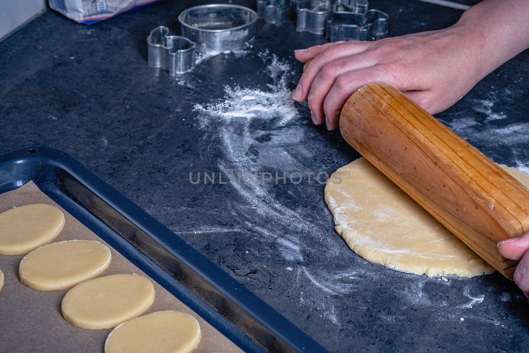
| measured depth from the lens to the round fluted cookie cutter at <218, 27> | 86.1 centimetres. |
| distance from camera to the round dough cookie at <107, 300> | 53.7 centimetres. |
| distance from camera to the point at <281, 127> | 71.1 centimetres. |
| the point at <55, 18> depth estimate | 87.2 centimetres. |
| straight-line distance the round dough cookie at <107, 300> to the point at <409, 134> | 25.3 centimetres. |
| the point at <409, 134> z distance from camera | 60.1 centimetres. |
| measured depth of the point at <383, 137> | 61.7 centimetres. |
